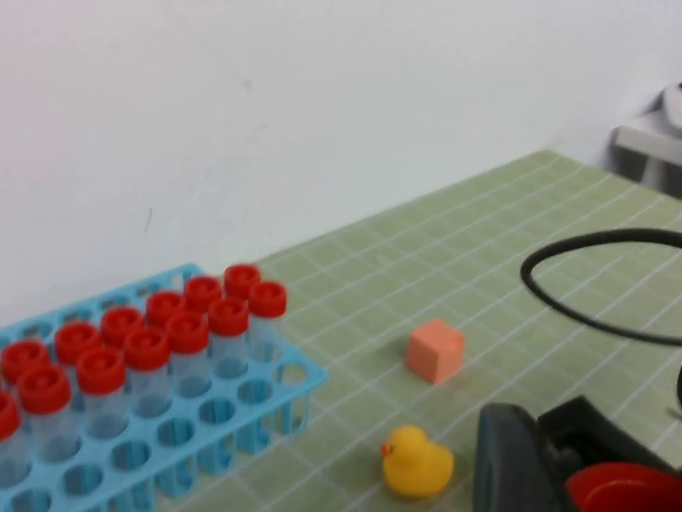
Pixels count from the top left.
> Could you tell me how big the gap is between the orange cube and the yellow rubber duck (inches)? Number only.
4.1
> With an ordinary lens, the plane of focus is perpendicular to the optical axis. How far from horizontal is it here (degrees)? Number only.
60
